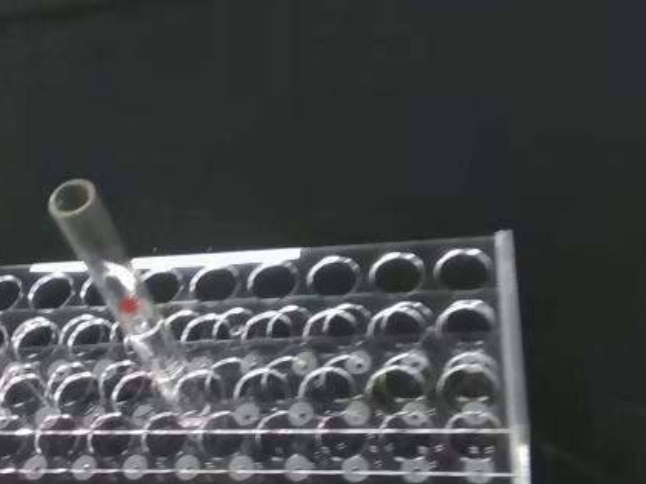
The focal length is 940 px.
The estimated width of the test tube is 1.5cm.
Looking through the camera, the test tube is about 29.5cm away.
